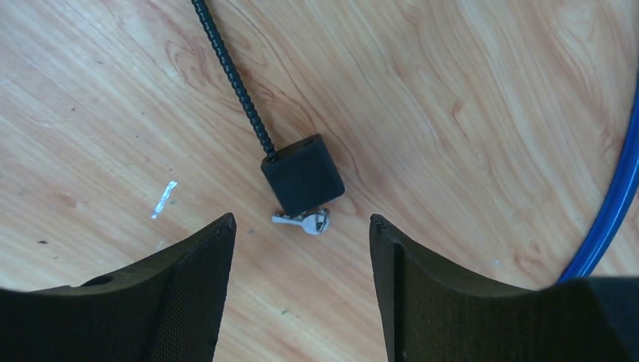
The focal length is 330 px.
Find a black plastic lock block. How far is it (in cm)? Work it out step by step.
Position in the image: (302, 176)
Edge pixels: (288, 145), (317, 206)
Span in pixels = sqrt((317 - 288)^2 + (206 - 145)^2) = 68 px
Physical span: about 3.4 cm
Depth = focal length * physical span / span in pixels = 330 * 3.4 / 68 = 16.5 cm
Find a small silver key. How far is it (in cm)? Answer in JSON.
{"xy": [313, 220], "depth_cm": 18.7}
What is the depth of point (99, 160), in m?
0.162
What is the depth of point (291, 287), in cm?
21.0
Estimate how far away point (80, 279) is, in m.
0.188
